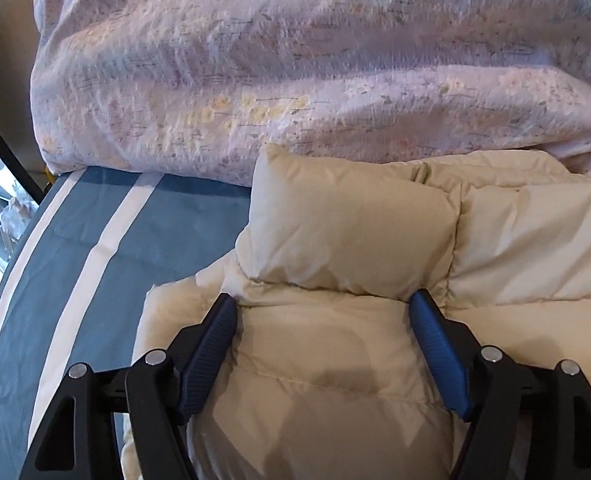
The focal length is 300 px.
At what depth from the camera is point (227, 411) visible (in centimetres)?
8.7

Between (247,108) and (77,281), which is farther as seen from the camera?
(77,281)

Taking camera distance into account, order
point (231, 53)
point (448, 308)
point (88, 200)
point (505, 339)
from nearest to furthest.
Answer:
1. point (505, 339)
2. point (448, 308)
3. point (231, 53)
4. point (88, 200)

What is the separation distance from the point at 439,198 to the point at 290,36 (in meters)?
0.113

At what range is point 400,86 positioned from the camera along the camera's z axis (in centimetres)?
12.9

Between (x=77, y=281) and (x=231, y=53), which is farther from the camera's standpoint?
(x=77, y=281)

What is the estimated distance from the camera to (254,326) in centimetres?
11.2

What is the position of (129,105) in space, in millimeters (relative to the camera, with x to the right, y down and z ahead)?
(-126, -96, 178)

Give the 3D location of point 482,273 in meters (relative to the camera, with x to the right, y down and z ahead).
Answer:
(0.072, 0.014, 0.099)

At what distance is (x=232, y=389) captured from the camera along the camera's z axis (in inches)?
3.72

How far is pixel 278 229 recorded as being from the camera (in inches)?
4.07

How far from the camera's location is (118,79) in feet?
0.547

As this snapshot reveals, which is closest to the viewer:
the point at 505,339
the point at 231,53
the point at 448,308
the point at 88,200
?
the point at 505,339

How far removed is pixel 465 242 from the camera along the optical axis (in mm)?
100

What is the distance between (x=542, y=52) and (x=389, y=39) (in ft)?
0.297

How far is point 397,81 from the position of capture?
13.0 centimetres

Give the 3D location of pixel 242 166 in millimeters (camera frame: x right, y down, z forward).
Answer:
(-33, -45, 177)

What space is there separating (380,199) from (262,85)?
11.0 centimetres

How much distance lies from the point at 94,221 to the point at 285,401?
0.229 metres

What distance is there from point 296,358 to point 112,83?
222 mm

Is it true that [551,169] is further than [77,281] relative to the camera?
No

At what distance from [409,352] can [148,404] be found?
86 mm

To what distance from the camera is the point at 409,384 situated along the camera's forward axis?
0.292 feet
